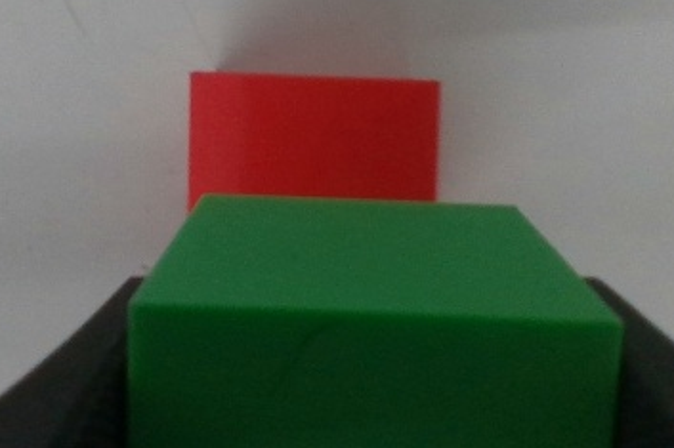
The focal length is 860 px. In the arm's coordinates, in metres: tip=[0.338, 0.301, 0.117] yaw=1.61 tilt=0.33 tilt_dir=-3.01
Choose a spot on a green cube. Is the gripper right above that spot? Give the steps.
Green cube: at (367, 332)
Going straight down, the gripper lands at: (353, 352)
Error right in the picture ≈ 0.001 m
Error up in the picture ≈ 0.009 m
Picture right, in the arm's axes = (cos(yaw), sin(yaw)) = (cos(1.61), sin(1.61)) = (-0.039, 0.999)
Picture up, in the arm's axes = (-sin(yaw), cos(yaw)) = (-0.999, -0.039)
Move = error right × picture right + error up × picture up = 0.001 × (-0.039, 0.999) + 0.009 × (-0.999, -0.039) = (-0.009, 0.001) m
New position = tip + move = (0.338, 0.301) + (-0.009, 0.001) = (0.329, 0.302) m
Length of the move = √((-0.009)² + 0.001²) = 0.009 m
Lined up (within 0.02 m)? 0.009 < 0.02, so yes
